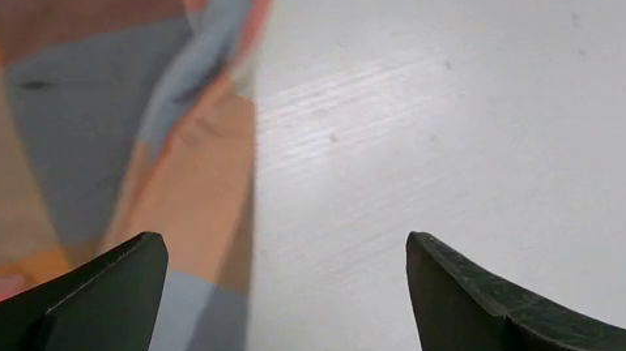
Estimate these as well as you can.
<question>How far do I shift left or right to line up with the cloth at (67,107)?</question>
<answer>12 cm left</answer>
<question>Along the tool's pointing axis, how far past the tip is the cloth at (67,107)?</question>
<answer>~12 cm</answer>
